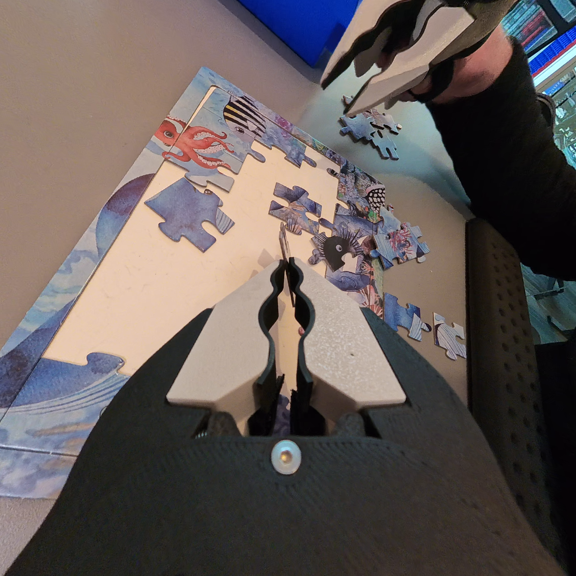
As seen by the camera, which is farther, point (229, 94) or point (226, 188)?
point (229, 94)

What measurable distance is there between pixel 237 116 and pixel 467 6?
0.19 m

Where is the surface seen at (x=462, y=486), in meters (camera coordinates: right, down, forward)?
(0.034, 0.039, 0.048)

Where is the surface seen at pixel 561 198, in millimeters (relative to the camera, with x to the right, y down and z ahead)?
(326, -107, 293)

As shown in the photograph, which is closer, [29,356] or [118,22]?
[29,356]

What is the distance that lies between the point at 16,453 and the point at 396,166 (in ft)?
1.32

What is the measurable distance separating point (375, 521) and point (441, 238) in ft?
1.12

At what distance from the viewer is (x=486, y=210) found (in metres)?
0.33

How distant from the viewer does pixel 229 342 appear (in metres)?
0.08

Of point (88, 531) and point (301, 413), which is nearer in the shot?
point (88, 531)

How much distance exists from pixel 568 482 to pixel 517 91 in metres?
0.37

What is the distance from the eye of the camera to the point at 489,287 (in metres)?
0.29

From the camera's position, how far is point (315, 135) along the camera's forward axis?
26.1cm

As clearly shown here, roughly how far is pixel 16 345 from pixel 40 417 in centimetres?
3.3

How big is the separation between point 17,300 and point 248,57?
291 mm

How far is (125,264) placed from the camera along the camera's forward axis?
13.8cm

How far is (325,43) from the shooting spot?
0.28 meters

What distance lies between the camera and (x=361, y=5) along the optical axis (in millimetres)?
188

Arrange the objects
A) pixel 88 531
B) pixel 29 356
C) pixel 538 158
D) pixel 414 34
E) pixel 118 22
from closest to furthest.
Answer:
1. pixel 88 531
2. pixel 29 356
3. pixel 118 22
4. pixel 414 34
5. pixel 538 158

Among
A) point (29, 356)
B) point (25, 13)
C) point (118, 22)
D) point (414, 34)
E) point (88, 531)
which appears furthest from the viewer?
point (414, 34)

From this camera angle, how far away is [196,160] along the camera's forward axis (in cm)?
18.1

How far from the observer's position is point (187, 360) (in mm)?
74

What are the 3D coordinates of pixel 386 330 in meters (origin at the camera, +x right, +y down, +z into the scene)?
(0.034, 0.015, 0.085)
